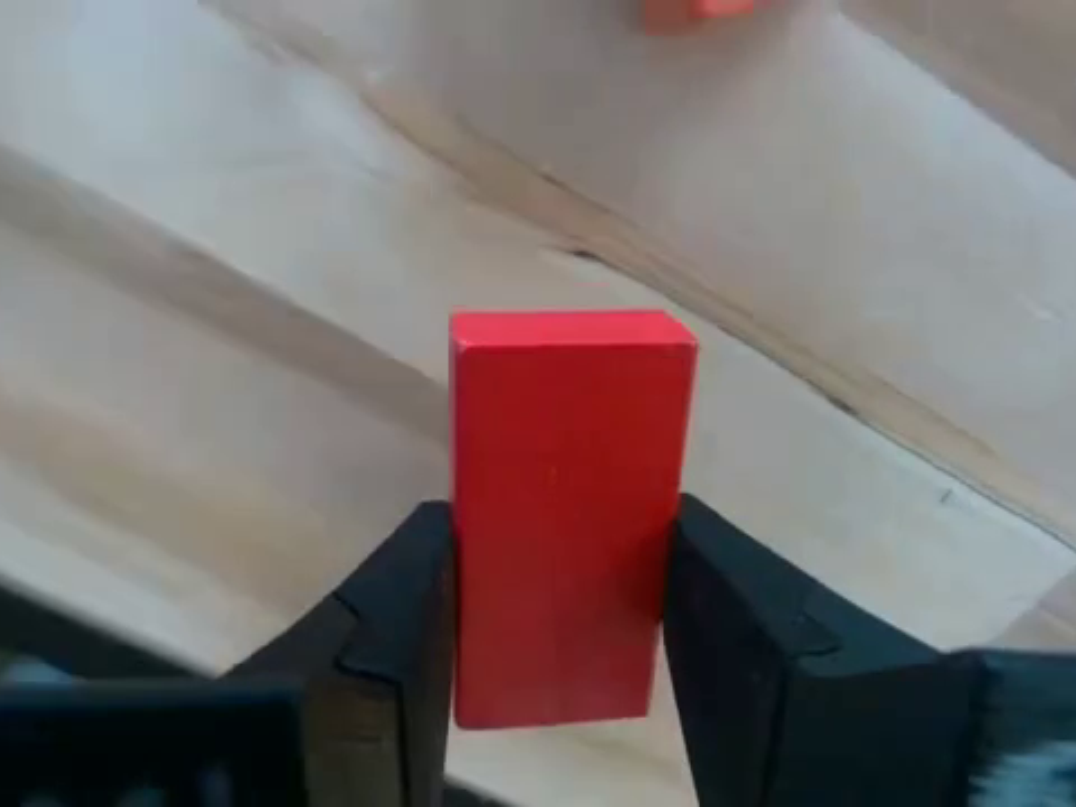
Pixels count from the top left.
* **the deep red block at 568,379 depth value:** 8.6 cm
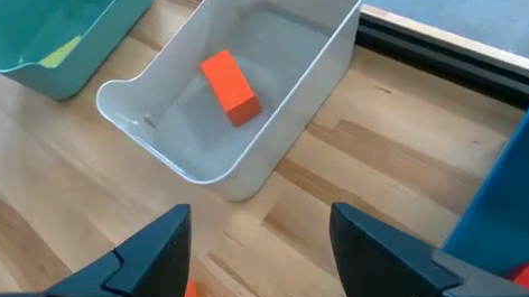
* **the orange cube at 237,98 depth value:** 31.1 cm
